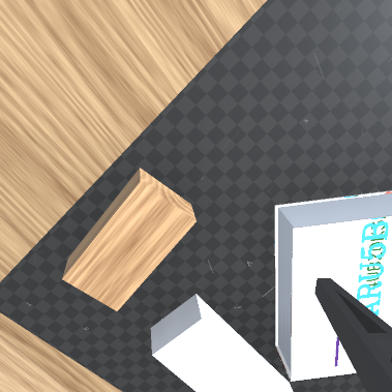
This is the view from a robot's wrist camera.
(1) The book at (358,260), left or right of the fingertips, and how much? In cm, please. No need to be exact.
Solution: 12 centimeters right, more or less.
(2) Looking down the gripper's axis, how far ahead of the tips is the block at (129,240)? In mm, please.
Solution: 104 millimeters or so.
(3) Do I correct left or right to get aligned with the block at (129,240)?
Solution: Left.
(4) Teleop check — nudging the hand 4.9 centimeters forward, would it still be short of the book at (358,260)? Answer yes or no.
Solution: Yes
